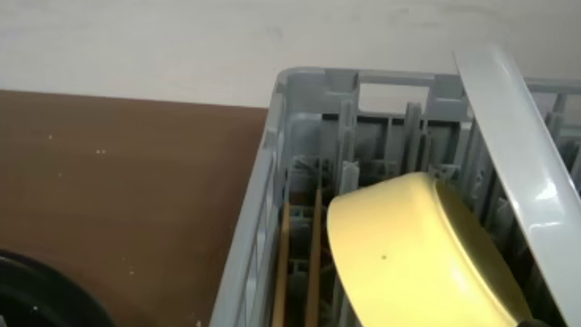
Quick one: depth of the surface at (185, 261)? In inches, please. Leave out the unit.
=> 15.0
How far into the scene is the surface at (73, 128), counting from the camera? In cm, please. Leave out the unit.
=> 57.0
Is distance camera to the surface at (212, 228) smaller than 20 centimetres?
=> no
